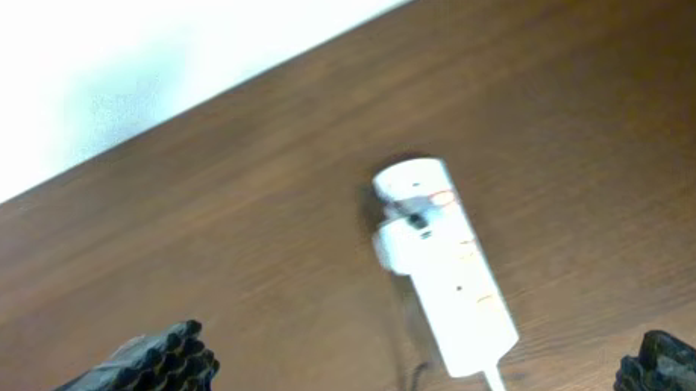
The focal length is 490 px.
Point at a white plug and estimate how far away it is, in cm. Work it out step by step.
Location: (425, 241)
Edge pixels: (391, 165), (482, 371)
Span in pixels = sqrt((482 - 391)^2 + (371 - 165)^2) = 225 px
Real span: about 21.0 cm
Distance = focal length * real span / span in pixels = 490 * 21.0 / 225 = 45.7 cm
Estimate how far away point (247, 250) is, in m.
0.53
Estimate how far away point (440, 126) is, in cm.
52.9
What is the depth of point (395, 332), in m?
0.47
